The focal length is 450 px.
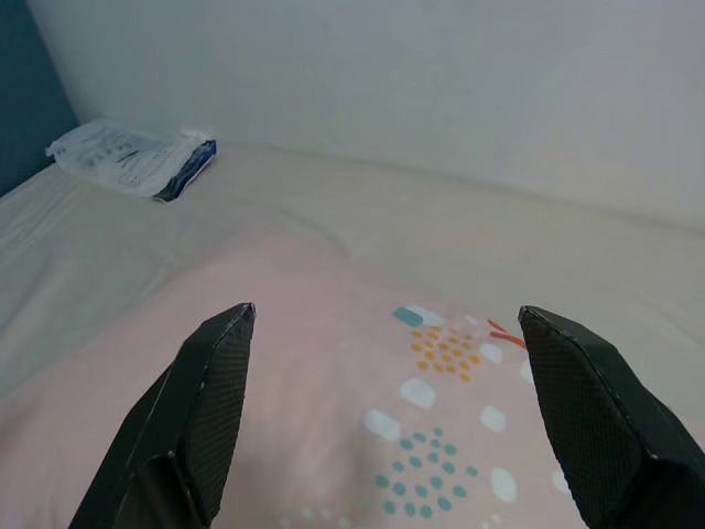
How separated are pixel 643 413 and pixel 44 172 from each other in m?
1.025

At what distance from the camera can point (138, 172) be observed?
33.29 inches

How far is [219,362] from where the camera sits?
8.7cm

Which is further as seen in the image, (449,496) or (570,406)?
(449,496)

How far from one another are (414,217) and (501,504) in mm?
534

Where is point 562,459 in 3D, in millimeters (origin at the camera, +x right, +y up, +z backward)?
(42, -40, -91)

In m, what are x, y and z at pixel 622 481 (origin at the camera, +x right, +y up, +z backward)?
(0.042, -0.035, -0.071)

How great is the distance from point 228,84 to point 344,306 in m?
0.618

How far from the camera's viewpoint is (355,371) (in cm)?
32.0

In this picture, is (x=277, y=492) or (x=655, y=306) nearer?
(x=277, y=492)

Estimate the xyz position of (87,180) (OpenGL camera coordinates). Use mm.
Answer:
(-496, 150, -841)

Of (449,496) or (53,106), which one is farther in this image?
(53,106)

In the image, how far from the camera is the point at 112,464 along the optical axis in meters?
0.066

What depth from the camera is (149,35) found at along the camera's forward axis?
2.645 feet

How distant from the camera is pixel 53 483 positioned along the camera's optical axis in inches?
11.30

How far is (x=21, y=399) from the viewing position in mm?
339

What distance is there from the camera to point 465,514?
258 mm

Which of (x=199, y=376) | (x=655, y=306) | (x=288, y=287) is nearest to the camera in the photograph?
(x=199, y=376)

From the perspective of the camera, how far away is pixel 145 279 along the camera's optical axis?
0.649 meters

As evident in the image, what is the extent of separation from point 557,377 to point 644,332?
0.607m

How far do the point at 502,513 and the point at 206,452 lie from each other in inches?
9.53

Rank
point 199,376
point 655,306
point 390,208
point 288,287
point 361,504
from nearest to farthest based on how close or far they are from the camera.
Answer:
1. point 199,376
2. point 361,504
3. point 288,287
4. point 655,306
5. point 390,208

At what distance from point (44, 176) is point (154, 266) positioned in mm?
370
